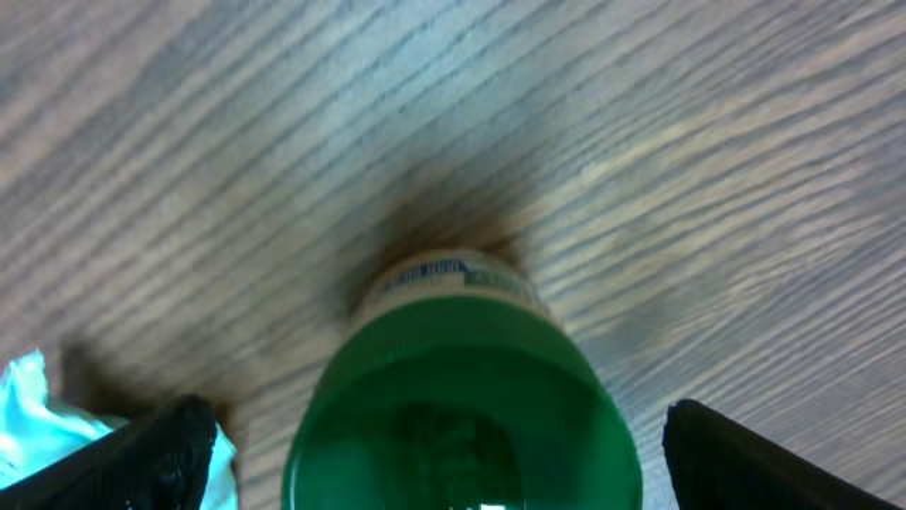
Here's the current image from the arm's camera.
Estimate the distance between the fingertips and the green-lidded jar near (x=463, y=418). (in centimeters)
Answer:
2.0
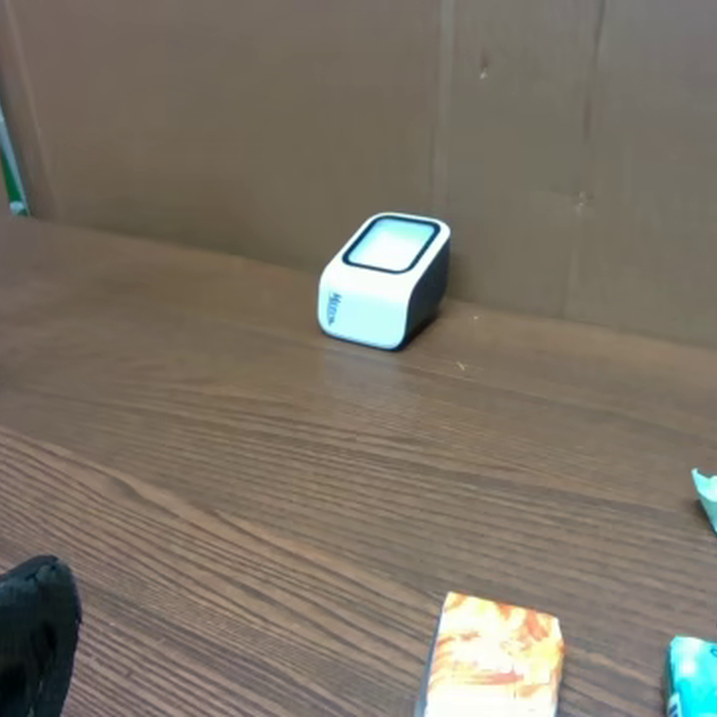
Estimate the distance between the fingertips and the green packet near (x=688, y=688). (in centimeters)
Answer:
21.8
